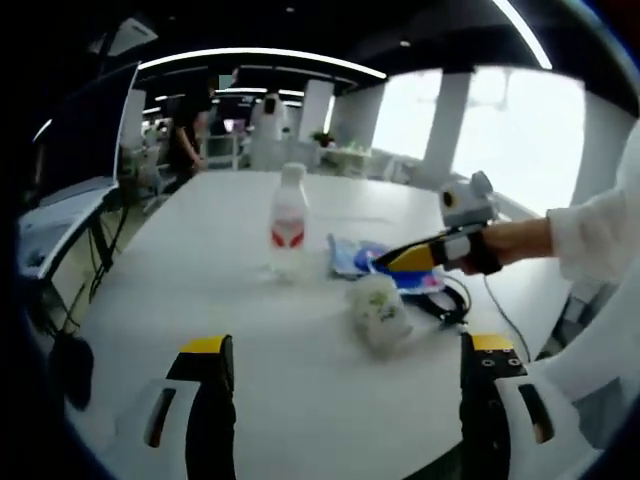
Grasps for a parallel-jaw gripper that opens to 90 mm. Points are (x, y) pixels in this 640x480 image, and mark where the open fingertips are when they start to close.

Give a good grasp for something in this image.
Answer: [[344, 311], [406, 308]]

